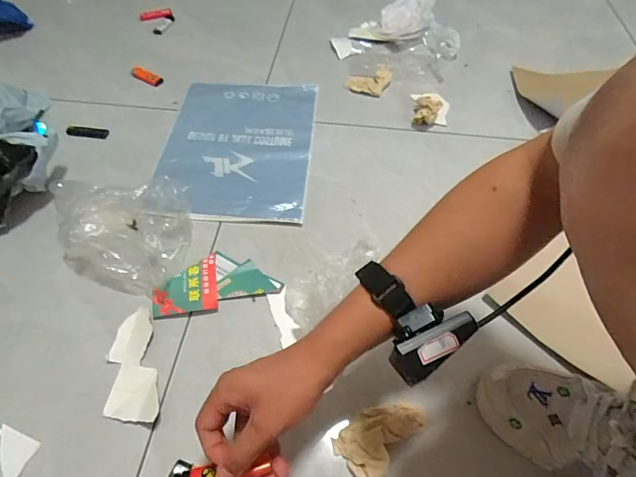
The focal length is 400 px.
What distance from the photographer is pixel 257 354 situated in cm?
51.1

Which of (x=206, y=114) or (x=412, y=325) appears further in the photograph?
(x=206, y=114)

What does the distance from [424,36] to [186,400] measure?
2.775 feet

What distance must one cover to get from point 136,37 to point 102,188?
55.0cm

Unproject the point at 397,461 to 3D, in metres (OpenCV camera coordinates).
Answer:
(0.085, 0.242, 0.438)

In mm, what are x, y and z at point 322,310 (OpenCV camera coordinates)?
(5, 84, 466)

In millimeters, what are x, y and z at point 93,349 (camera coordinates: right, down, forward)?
(-291, 144, 494)

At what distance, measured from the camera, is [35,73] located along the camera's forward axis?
0.997 m

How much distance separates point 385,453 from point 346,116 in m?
0.580

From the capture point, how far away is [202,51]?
1.092 m

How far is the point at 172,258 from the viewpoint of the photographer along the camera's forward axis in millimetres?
579

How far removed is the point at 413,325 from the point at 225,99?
25.56 inches

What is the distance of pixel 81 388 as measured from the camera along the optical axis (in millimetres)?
468

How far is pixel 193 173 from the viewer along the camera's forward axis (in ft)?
2.217

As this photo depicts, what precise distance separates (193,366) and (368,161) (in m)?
0.448

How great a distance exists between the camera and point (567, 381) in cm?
44.5

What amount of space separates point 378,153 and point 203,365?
46.7 cm

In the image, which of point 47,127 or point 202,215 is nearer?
point 202,215

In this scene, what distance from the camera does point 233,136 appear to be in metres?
0.733

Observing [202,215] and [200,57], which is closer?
[202,215]

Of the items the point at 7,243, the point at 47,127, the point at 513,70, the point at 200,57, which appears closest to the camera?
the point at 7,243

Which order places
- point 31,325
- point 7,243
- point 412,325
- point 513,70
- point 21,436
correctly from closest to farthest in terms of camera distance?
point 412,325 < point 21,436 < point 31,325 < point 7,243 < point 513,70

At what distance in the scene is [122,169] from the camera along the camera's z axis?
69.5 centimetres
